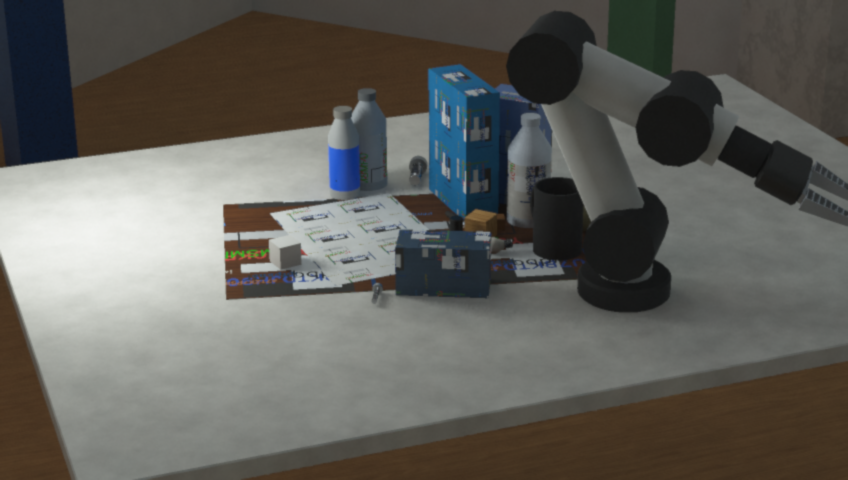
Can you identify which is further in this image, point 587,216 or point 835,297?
point 587,216

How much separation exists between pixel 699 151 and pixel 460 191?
0.527m

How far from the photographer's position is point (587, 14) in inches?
227.39

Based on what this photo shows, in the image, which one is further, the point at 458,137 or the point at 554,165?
the point at 554,165

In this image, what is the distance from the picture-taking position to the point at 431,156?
2800 mm

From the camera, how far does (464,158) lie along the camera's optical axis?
2.667m

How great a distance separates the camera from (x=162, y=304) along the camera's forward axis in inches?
96.23

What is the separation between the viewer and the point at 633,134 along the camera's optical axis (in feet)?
10.084

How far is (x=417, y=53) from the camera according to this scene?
598.7cm

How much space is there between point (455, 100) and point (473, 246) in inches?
12.73

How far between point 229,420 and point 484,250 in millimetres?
488

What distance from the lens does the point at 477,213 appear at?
8.681ft

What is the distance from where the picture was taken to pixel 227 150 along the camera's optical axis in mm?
3010

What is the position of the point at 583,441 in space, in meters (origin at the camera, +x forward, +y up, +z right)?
(3.553, -0.425, 0.336)

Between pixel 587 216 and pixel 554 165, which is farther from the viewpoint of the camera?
pixel 554 165

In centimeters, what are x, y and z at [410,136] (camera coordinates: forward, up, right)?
(307.0, 18.8, -2.5)

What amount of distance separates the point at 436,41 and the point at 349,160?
340.0cm
